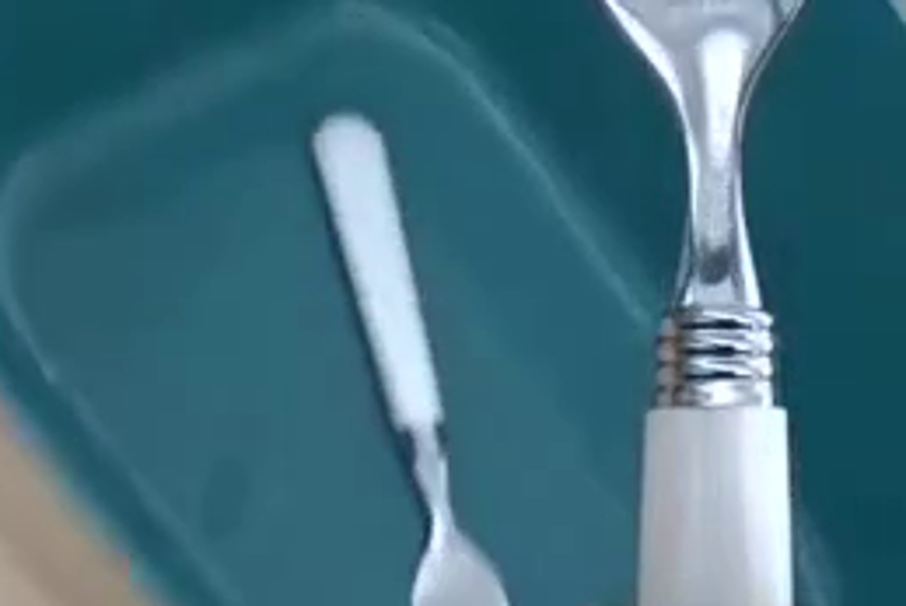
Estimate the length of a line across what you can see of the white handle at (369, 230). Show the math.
Actual span ≈ 8.4 cm
Edges: (340, 113), (419, 429)
Span in pixels = √((419 − 340)² + (429 − 113)²) = 326 px
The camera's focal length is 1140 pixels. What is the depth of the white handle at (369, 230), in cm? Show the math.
Distance = focal length × actual span / span in pixels = 1140 × 8.4 / 326 = 29.4 cm
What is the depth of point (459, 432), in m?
0.30
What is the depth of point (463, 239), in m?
0.31
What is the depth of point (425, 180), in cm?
30.5
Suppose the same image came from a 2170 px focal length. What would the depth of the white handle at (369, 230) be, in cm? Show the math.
Distance = focal length × actual span / span in pixels = 2170 × 8.4 / 326 = 55.9 cm
